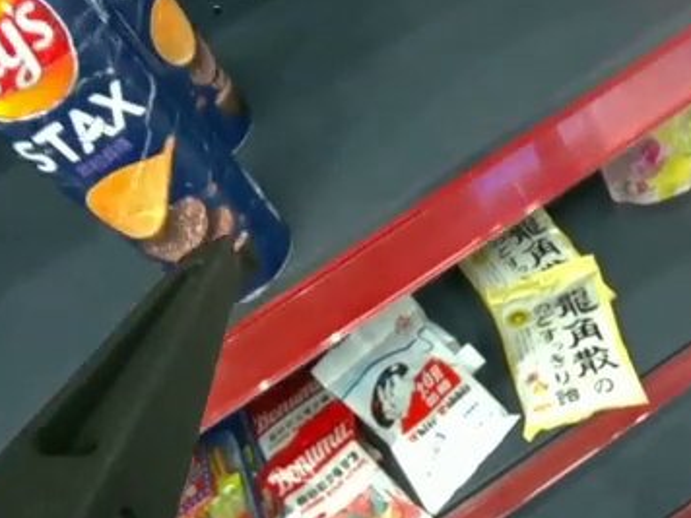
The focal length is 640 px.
width across the yellow packet at pixel (577, 377): 0.12 m
camera-to-yellow packet at pixel (577, 377) distance: 0.68 m
